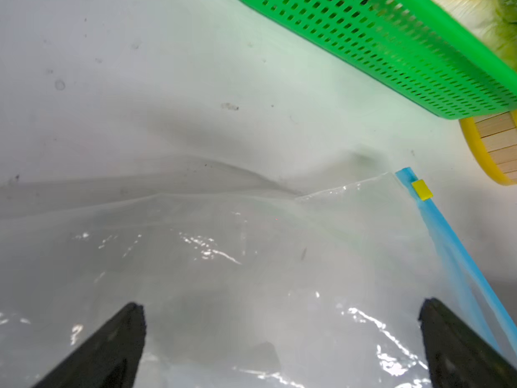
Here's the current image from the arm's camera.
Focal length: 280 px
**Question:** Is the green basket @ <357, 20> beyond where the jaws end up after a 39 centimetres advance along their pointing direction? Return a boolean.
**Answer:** false

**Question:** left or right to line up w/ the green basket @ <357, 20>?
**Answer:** right

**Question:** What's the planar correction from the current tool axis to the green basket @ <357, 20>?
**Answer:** right 5.6 centimetres / up 7.6 centimetres

